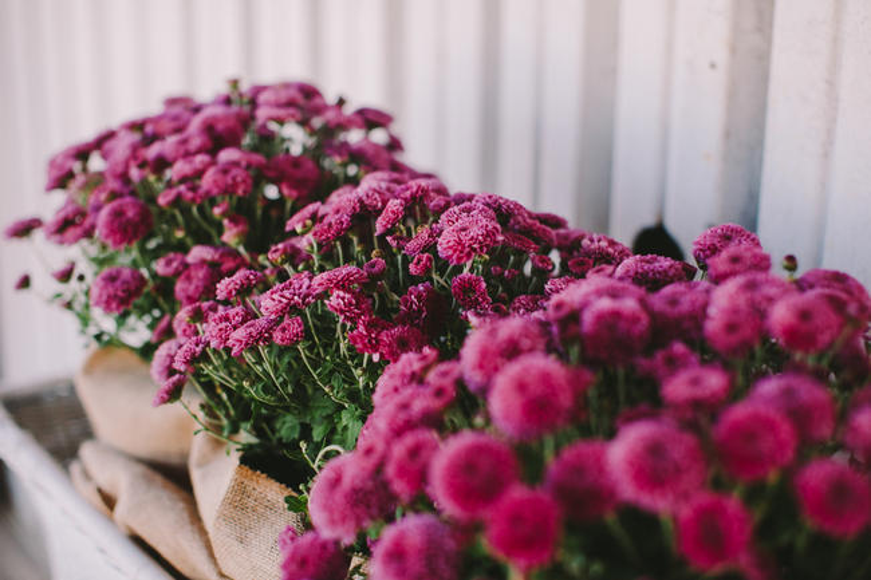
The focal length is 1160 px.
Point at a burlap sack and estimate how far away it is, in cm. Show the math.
Location: (131, 409)
Endpoints: (86, 359), (184, 466)
Apparent size = sqrt((184 - 86)^2 + (466 - 359)^2) = 145 px
Actual size ≈ 14.7 cm
Depth = focal length * actual size / apparent size = 1160 * 14.7 / 145 = 117.6 cm
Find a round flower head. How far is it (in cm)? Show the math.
Location: (655, 465)
Endpoints: (609, 448), (704, 481)
Apparent size = sqrt((704 - 609)^2 + (481 - 448)^2) = 101 px
Actual size ≈ 5.1 cm
Depth = focal length * actual size / apparent size = 1160 * 5.1 / 101 = 58.6 cm
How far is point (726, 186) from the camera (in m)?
1.037
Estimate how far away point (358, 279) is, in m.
0.815
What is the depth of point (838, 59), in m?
0.930
